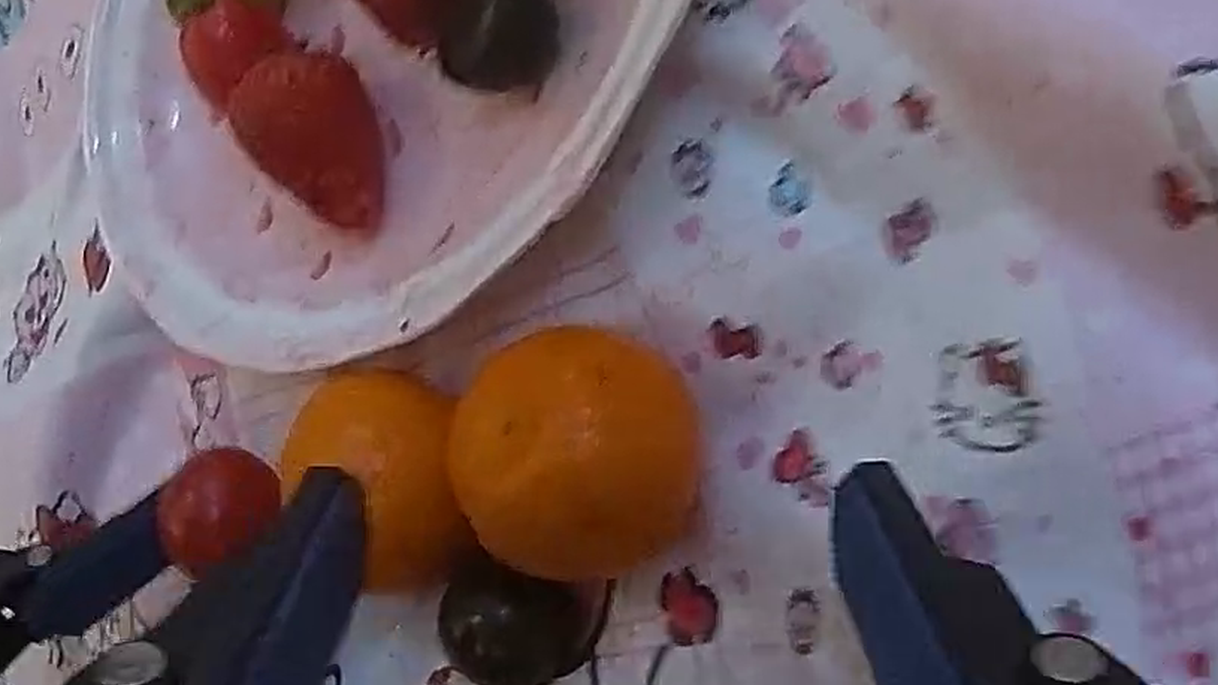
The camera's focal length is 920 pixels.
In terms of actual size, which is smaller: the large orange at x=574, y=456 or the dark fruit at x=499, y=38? dark fruit
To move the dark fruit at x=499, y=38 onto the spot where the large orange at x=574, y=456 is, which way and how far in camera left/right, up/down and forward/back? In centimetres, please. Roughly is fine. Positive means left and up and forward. [-2, -7, -4]
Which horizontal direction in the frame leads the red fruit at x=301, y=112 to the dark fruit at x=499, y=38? right
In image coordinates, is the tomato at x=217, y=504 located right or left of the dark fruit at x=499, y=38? left
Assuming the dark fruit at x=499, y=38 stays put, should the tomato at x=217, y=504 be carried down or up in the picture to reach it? up
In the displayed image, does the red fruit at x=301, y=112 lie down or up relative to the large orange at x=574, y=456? up
